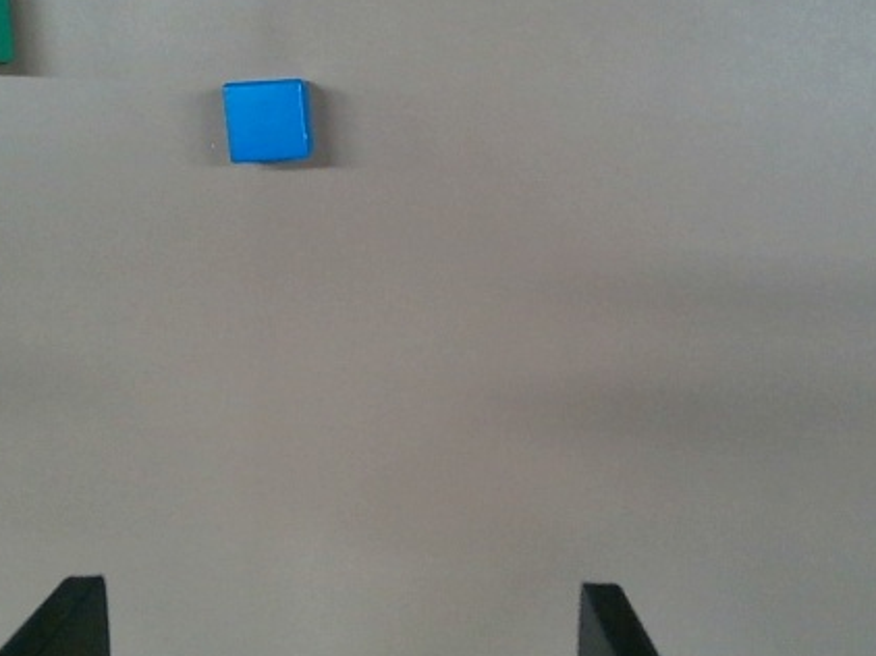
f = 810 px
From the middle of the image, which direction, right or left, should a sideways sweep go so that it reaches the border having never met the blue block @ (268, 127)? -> right
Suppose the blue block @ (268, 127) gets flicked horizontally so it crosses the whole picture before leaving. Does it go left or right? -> right
